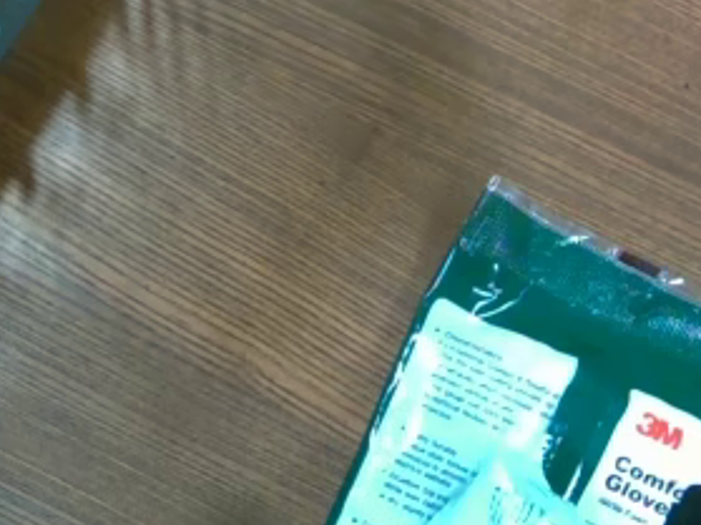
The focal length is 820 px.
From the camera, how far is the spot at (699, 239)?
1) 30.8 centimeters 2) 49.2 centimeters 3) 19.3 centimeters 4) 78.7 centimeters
1
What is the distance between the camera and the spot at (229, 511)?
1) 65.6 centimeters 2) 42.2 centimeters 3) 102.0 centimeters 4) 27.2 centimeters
4
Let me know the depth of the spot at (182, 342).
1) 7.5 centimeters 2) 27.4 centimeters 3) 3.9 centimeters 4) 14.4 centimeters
2
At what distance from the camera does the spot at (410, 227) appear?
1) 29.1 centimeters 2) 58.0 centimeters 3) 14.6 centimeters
1
